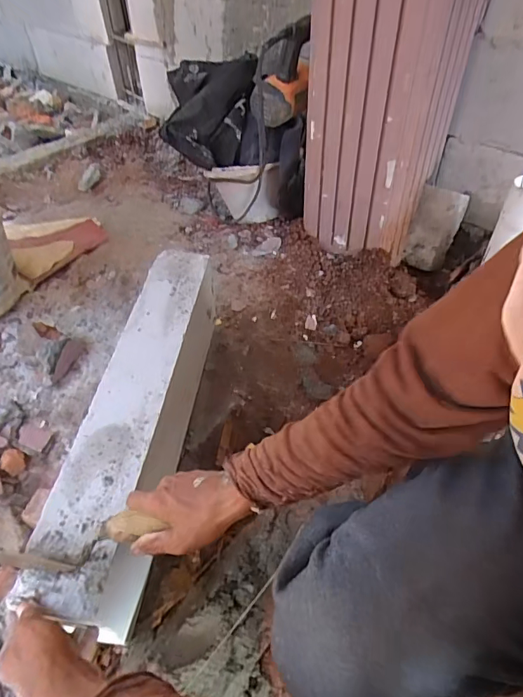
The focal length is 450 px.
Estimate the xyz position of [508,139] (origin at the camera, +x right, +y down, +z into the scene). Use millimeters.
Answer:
(568, -479, 1029)

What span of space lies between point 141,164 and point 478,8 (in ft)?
3.793

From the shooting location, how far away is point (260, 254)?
44.56 inches

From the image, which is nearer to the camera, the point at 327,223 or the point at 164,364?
the point at 164,364

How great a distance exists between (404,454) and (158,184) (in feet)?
4.553

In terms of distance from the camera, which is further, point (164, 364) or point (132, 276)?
point (132, 276)

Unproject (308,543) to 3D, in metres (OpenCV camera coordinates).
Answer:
(0.041, 0.169, 0.389)

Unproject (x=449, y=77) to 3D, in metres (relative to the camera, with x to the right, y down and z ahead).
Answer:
(0.377, -0.544, 0.901)

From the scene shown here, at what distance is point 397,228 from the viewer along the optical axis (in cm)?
104.3

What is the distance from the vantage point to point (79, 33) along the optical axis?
1851mm

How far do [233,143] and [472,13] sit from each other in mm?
568

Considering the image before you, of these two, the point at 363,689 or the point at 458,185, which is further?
the point at 458,185

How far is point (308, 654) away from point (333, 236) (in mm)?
968

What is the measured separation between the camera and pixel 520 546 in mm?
348

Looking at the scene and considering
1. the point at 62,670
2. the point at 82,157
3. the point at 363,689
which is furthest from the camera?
the point at 82,157

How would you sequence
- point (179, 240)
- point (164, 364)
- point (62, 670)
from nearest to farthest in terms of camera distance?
1. point (62, 670)
2. point (164, 364)
3. point (179, 240)

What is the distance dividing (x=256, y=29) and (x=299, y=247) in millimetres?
650

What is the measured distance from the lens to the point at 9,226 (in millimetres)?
1235

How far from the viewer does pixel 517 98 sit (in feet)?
3.155

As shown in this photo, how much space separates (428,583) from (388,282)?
0.826 metres

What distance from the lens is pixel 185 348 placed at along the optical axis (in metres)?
0.897

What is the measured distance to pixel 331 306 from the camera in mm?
1043

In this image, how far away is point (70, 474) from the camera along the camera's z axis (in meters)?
0.551
